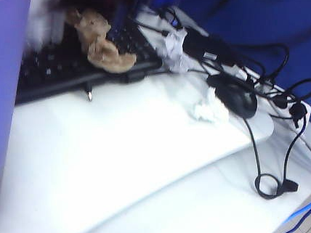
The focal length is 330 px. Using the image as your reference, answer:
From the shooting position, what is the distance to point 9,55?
0.527 ft

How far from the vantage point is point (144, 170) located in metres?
0.43

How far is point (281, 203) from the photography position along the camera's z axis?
53.9 cm

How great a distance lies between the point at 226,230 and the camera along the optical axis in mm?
464

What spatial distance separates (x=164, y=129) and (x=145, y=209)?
12.3 centimetres

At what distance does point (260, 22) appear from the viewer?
78.8 centimetres

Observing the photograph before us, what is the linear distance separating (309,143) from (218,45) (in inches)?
11.30

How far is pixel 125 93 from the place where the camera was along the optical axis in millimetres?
523

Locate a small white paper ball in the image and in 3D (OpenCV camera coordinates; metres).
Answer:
(208, 107), at (0.092, -0.016, 0.568)

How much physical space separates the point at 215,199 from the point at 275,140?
0.22 m

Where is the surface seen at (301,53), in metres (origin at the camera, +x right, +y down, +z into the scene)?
(0.324, -0.140, 0.736)

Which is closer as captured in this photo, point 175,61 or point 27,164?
point 27,164

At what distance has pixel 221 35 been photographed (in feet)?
2.89

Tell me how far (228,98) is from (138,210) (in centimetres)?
25.7

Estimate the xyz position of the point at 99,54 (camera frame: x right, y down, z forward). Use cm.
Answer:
(-8.3, -9.1, 50.1)

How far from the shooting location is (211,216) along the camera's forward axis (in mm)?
473

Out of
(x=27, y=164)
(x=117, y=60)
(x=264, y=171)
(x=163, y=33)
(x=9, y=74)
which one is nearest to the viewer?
(x=9, y=74)

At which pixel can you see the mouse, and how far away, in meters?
(233, 96), 0.567 meters

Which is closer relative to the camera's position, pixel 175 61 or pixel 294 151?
pixel 175 61
